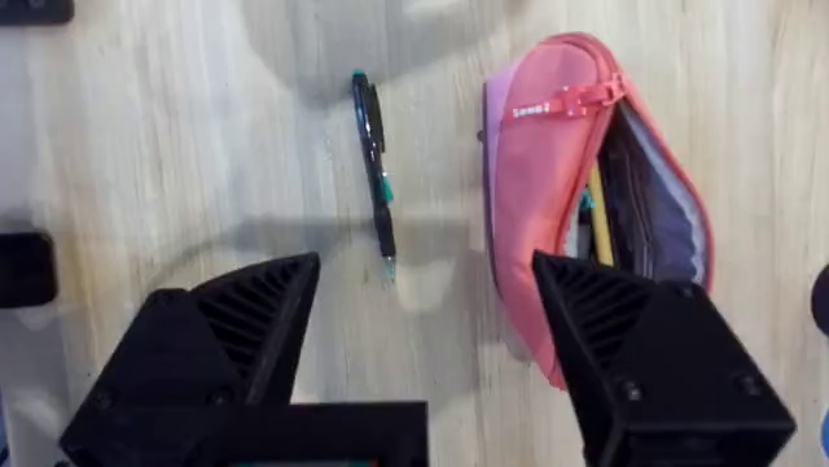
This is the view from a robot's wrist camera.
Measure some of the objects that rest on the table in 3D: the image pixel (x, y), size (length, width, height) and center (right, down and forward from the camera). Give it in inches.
- pink pencil case: [565, 108], [7.8, 4.1, 4.3], [3.7, -0.8, 12.0] in

